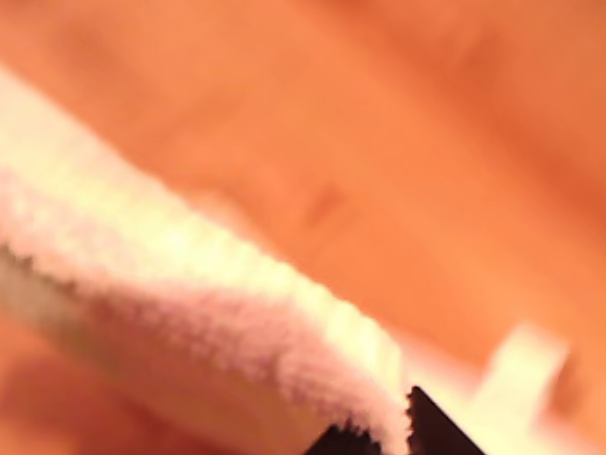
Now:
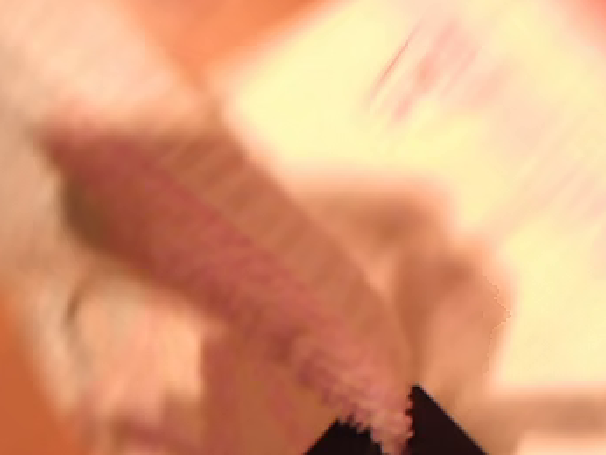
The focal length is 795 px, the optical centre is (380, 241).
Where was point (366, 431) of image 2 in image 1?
on the gripper
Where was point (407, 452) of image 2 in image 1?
on the gripper
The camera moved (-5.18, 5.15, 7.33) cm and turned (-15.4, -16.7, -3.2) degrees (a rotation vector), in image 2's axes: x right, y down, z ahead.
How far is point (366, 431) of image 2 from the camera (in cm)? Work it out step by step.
Same point in image 1: it moves with the camera, so can't triangulate
Depth ≈ 11.2 cm
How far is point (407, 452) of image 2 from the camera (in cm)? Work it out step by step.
Same point in image 1: it moves with the camera, so can't triangulate
Depth ≈ 11.2 cm
